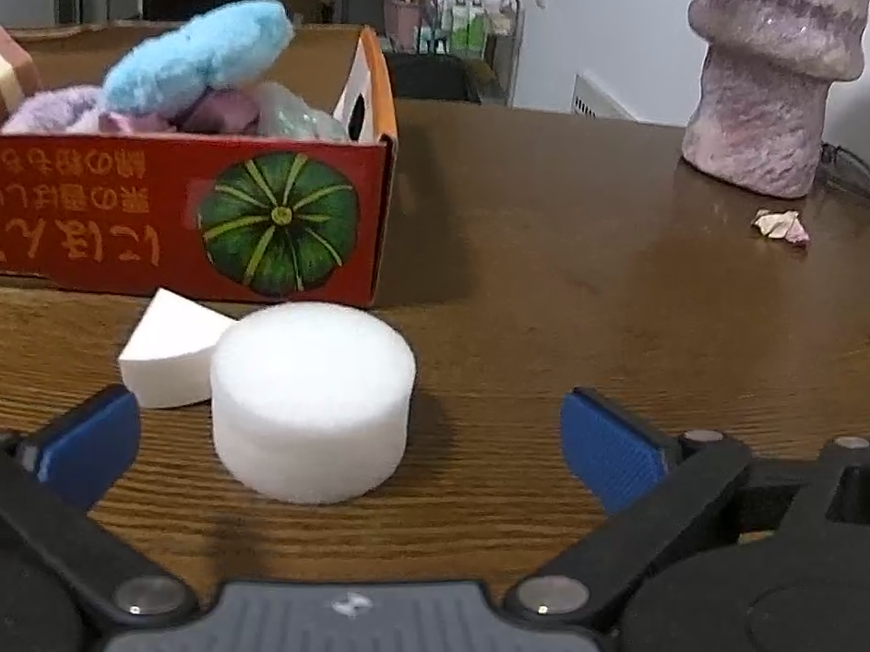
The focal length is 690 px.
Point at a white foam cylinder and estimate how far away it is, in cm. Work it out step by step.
Position in the image: (314, 384)
Endpoints: (212, 403), (409, 403)
Size in the image = 409 - 212 = 197 px
Actual size ≈ 5.5 cm
Distance = focal length * actual size / size in the image = 690 * 5.5 / 197 = 19.3 cm
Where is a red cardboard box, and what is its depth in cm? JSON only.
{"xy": [201, 218], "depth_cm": 25.3}
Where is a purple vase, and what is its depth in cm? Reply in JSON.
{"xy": [780, 5], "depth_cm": 36.7}
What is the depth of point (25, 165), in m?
0.240
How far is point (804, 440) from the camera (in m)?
0.211
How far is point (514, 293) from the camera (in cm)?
29.6
